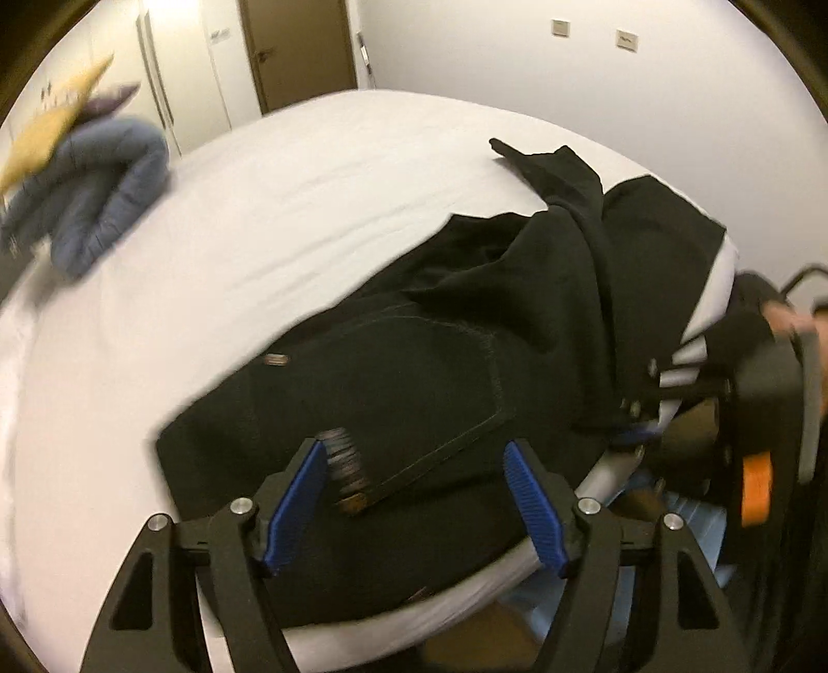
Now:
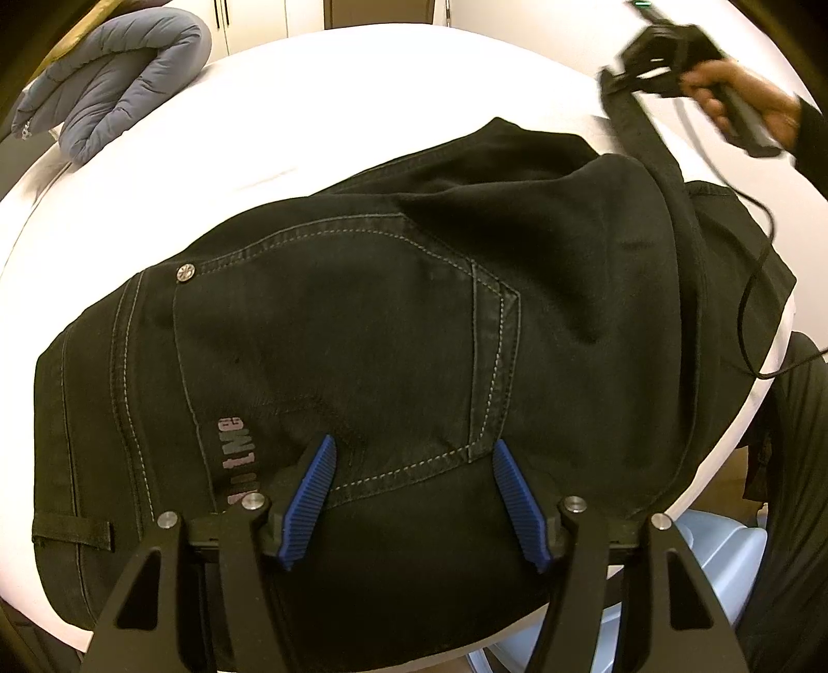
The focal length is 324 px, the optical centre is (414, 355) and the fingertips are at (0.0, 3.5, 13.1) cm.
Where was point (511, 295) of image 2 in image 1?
[489, 335]
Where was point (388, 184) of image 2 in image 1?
[388, 282]
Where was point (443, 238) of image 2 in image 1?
[441, 311]
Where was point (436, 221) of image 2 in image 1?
[435, 302]
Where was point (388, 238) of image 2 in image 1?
[409, 319]
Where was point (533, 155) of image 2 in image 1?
[482, 236]
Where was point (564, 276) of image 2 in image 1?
[521, 312]
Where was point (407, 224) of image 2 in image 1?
[418, 308]
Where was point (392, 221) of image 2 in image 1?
[408, 308]
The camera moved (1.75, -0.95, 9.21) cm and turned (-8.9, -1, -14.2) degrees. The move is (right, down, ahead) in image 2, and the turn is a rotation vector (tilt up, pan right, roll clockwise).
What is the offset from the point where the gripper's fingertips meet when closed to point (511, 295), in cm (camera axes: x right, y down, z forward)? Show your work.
Match in image 1: (489, 335)
Lens distortion: too large to triangulate
Depth by eye ≈ 14.1 cm
Right of the camera ≈ 4.4 cm
Down from the camera ≈ -2.7 cm
From the fingertips = (right, down, depth) - fingertips = (4.4, -2.7, 14.1) - (0.0, 3.5, 13.1) = (4.4, -6.2, 1.0) cm
Is that point where the fingertips would close? no
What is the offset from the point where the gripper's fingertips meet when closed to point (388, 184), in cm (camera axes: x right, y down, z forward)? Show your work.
Match in image 1: (388, 282)
Lens distortion: too large to triangulate
Depth by eye ≈ 15.9 cm
Right of the camera ≈ -1.5 cm
Down from the camera ≈ -9.4 cm
From the fingertips = (right, down, depth) - fingertips = (-1.5, -9.4, 15.9) - (0.0, 3.5, 13.1) = (-1.5, -12.9, 2.8) cm
Is that point where the fingertips would close? no
